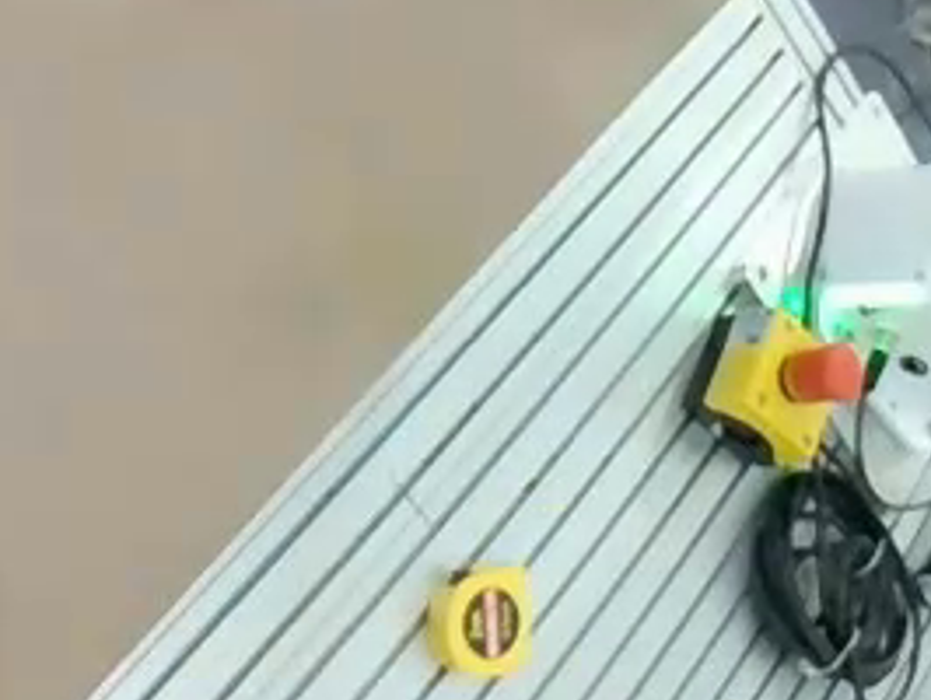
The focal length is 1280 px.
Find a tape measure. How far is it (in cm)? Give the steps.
Position in the image: (477, 617)
Edge pixels: (479, 568), (479, 677)
Apparent size = 677 − 568 = 109 px
Actual size ≈ 6.0 cm
Depth = focal length × actual size / apparent size = 1280 × 6.0 / 109 = 70.5 cm
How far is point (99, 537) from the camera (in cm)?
45.6
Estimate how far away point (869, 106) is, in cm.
94.1
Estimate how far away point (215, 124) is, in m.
0.489
